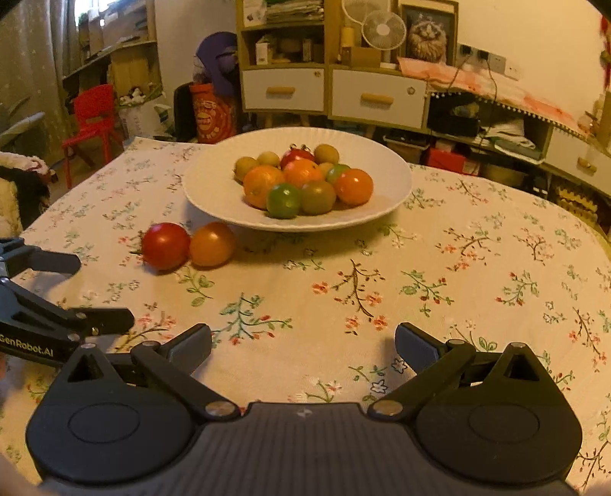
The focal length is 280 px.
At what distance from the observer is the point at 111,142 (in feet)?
4.027

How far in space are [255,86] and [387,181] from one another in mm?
1049

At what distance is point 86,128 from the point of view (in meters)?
1.122

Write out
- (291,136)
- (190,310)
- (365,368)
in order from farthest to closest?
(291,136) → (190,310) → (365,368)

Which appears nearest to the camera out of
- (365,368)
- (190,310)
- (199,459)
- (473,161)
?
(199,459)

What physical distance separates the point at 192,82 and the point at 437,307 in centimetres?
151.9

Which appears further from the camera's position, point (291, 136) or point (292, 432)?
point (291, 136)

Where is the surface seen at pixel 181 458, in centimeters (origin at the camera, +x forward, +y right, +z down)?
(3.7, -2.1, 3.4)

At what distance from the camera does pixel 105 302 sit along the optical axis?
0.182 meters

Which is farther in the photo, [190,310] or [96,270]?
[96,270]

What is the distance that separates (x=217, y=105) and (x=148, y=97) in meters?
0.469

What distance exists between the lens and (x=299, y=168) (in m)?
0.237

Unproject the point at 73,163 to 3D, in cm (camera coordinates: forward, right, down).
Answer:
(140.1, -159.1, -66.8)

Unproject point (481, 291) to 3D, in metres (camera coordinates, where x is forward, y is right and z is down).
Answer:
(0.177, 0.130, 0.023)

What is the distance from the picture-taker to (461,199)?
0.271m

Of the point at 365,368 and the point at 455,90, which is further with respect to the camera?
the point at 455,90

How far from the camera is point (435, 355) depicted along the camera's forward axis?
90 mm

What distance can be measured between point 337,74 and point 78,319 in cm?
109.4

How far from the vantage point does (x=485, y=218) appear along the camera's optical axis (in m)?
0.246

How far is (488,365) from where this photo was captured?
7.5cm

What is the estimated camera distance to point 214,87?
1.111 m

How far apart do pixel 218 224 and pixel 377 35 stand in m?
1.130

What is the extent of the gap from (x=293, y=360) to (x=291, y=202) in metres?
0.110
